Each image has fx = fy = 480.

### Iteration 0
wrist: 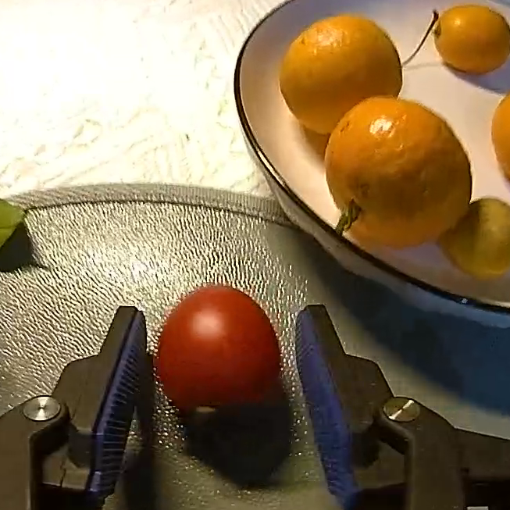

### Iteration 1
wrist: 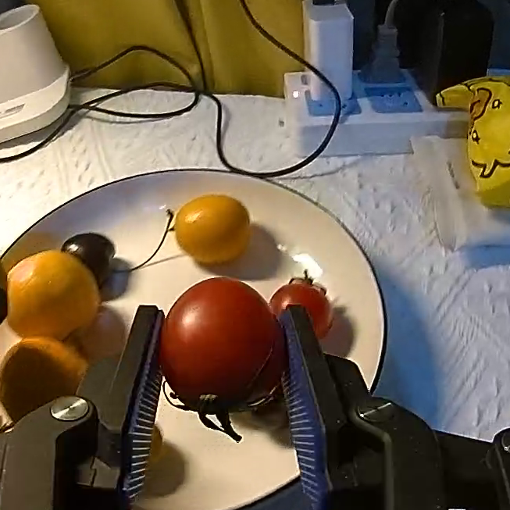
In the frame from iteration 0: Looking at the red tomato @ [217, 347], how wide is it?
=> I'd estimate 29 millimetres.
